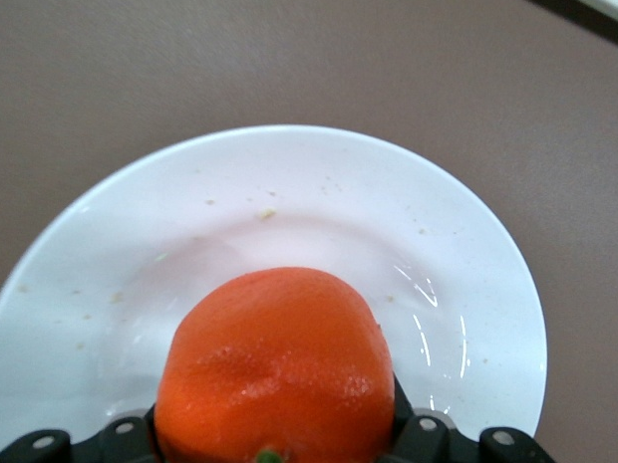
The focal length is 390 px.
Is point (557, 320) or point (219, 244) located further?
point (557, 320)

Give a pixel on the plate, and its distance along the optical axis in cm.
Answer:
[319,191], 14.9 cm

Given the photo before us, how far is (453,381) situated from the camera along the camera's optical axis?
17.6 cm

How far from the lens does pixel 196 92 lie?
0.157 meters

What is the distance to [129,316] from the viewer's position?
0.157 meters

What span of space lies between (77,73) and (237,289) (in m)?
0.107

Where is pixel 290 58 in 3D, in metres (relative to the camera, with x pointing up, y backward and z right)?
(0.072, -0.160, -0.008)

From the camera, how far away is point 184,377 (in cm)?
10.4

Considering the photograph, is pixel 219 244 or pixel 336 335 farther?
pixel 219 244

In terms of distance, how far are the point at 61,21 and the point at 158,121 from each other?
0.160ft

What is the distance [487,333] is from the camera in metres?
0.168

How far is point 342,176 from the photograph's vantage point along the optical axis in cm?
14.4

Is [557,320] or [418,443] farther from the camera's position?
[557,320]

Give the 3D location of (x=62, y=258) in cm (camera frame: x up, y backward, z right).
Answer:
(-0.9, -13.5, -8.6)

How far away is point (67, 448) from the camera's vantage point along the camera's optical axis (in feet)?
0.340

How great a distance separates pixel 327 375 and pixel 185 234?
0.265 ft

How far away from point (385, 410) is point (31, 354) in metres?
0.127

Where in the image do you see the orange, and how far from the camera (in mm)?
(279, 366), 100 mm

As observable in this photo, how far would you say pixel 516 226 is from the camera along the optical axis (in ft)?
0.619
